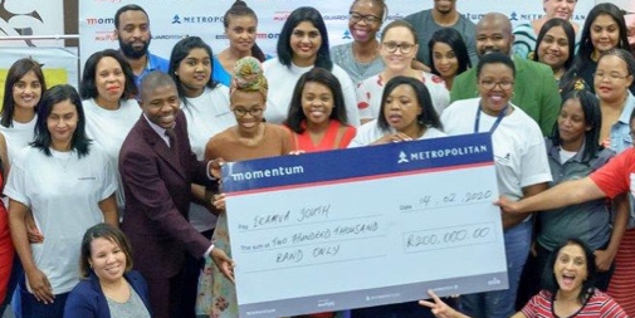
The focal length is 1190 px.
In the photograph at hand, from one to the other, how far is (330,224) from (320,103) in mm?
524

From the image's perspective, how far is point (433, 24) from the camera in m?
6.14

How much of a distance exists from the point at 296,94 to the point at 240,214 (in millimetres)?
615

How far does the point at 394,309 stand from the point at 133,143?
122 cm

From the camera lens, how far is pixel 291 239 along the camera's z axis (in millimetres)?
4589

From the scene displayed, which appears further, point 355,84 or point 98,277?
point 355,84

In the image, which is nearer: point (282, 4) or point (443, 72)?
point (443, 72)

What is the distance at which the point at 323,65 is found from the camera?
535 cm

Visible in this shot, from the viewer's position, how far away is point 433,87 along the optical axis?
17.3 feet

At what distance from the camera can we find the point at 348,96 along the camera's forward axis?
5151 millimetres

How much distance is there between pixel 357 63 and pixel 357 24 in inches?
8.3

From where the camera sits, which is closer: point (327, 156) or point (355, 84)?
point (327, 156)

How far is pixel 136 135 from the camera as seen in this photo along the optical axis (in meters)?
4.68

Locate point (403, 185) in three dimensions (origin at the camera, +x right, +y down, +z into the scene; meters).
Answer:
(0.33, 0.10, 4.61)

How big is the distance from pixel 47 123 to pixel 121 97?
1.72 ft

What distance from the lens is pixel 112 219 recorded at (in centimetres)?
478

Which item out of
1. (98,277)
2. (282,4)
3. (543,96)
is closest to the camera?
(98,277)

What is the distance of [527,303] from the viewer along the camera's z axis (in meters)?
4.78

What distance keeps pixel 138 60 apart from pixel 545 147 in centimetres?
202

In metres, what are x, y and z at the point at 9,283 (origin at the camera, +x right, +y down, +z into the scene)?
(-1.25, 0.51, 4.86)

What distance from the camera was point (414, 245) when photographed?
4.65 metres

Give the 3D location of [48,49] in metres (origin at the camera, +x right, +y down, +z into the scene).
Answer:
(-1.60, -0.65, 7.08)

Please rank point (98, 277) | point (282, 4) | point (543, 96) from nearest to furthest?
point (98, 277) → point (543, 96) → point (282, 4)
